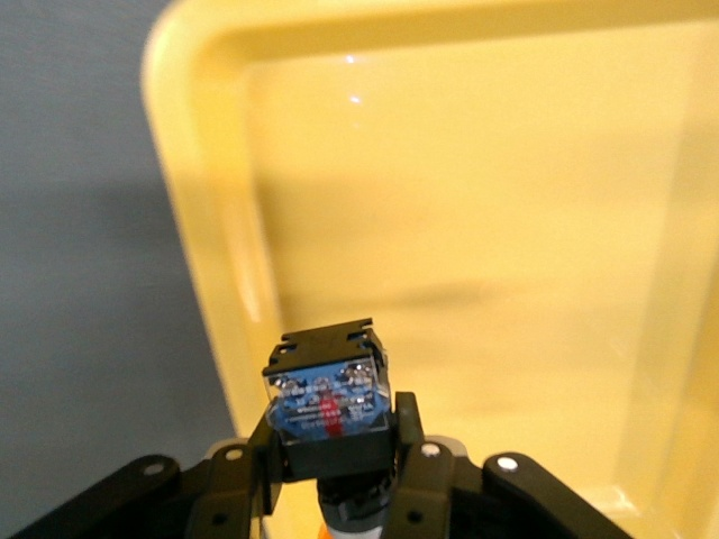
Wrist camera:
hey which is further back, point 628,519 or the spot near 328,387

My answer is point 628,519.

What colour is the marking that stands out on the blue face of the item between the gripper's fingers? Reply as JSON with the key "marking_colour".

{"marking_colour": "red"}

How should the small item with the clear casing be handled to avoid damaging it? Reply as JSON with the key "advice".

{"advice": "Grip it gently by its sides and avoid squeezing hard or dropping it, as the clear casing could crack."}

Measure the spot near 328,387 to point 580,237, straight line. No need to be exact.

It comes to 0.15 m.

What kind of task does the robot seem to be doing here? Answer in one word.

Sorting

